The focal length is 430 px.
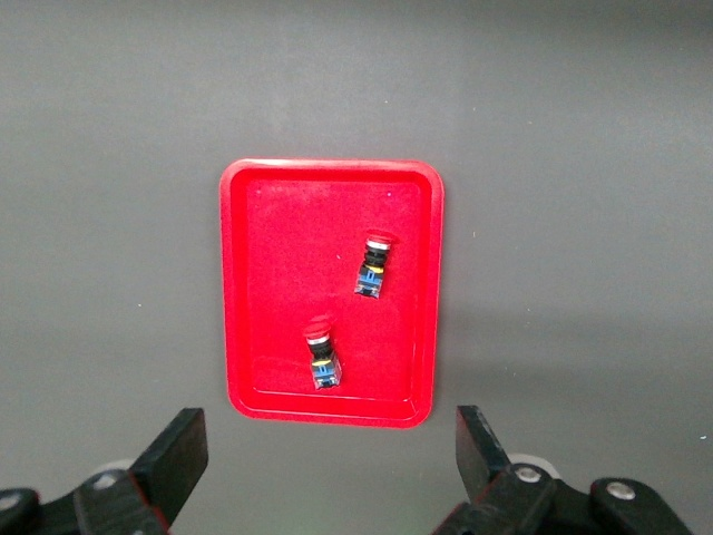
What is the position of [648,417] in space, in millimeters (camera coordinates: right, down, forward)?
(371, 186, 549)

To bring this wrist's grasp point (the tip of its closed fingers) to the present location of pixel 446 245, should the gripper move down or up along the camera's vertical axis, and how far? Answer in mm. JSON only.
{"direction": "up", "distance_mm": 95}

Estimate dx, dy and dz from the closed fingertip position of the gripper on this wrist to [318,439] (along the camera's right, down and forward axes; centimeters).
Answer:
(-4.8, 17.0, 43.4)

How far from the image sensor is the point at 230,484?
62.4 centimetres

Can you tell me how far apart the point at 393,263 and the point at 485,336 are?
0.15 meters

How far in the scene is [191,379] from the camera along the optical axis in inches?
23.56

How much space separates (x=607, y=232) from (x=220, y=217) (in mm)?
478

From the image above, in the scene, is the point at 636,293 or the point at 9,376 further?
the point at 9,376

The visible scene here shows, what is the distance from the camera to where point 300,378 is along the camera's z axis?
58.2 centimetres

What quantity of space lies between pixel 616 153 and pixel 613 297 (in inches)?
6.75

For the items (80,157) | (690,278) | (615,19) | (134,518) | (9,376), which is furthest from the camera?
(9,376)

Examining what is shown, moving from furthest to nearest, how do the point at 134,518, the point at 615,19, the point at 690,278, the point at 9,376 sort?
the point at 9,376 > the point at 690,278 > the point at 615,19 > the point at 134,518

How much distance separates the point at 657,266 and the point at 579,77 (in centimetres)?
24.2

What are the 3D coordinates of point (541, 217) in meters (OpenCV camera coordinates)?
(0.219, -0.065, 0.517)

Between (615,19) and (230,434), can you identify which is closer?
(615,19)

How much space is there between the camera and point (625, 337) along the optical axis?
1.750 ft

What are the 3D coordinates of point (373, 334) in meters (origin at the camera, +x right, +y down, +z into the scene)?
(0.018, 0.081, 0.562)

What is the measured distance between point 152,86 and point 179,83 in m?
0.04

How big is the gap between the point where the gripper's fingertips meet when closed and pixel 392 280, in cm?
38.9

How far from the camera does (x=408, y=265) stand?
54.1cm

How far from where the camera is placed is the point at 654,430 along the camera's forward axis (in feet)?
1.81

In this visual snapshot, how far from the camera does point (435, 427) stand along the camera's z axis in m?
0.58

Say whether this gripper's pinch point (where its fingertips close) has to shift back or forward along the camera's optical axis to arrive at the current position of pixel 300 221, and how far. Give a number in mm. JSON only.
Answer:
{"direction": "forward", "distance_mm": 379}

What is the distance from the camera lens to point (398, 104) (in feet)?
1.67

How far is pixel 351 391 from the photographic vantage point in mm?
579

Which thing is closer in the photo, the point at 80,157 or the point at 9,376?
the point at 80,157

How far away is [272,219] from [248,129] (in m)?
0.11
